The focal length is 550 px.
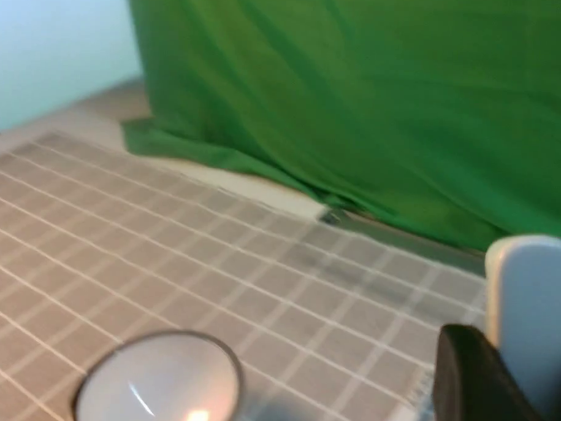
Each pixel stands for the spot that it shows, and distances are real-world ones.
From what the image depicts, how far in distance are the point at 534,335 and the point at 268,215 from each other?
51.7cm

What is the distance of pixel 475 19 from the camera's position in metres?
0.461

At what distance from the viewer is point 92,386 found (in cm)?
37.7

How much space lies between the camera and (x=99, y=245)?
59.8 cm

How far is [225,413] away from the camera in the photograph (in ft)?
1.138

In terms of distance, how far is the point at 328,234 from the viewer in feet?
1.899

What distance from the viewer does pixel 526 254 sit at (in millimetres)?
102

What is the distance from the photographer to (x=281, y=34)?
59.5 cm

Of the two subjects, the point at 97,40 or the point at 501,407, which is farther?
the point at 97,40

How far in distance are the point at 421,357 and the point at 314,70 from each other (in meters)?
0.313

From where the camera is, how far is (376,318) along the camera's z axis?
473 millimetres

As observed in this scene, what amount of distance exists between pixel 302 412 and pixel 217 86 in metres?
0.419

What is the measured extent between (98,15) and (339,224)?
2.596ft

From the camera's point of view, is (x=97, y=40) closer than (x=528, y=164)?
No

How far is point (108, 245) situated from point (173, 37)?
0.274 meters

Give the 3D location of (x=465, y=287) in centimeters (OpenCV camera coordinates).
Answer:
(16.7, 6.9, 49.3)

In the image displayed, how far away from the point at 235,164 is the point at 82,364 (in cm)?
31.6

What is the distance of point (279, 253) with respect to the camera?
561mm

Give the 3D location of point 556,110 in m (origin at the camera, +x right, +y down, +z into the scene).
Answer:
(0.225, -0.082, 0.448)

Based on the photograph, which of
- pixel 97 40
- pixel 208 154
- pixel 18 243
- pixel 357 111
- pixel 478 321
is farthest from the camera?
pixel 97 40

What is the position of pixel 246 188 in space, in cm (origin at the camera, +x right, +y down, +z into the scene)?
(-4.0, -2.6, 66.9)

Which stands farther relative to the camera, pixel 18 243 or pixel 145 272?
pixel 18 243

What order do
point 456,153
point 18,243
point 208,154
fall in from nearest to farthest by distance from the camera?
1. point 456,153
2. point 18,243
3. point 208,154
